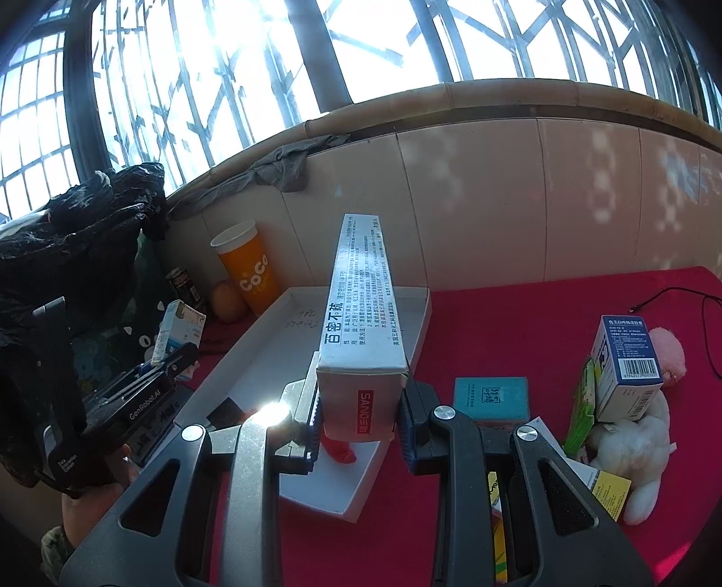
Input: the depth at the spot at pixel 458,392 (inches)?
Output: Approx. 9.5 inches.
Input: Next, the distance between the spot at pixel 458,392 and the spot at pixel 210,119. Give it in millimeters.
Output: Approx. 799 millimeters.
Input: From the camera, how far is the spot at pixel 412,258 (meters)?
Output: Approx. 0.422 meters.
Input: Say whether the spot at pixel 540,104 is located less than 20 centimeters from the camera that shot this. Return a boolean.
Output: False
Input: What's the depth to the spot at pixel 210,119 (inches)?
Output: Approx. 21.8 inches.
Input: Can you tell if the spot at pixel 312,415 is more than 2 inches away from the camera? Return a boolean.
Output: True
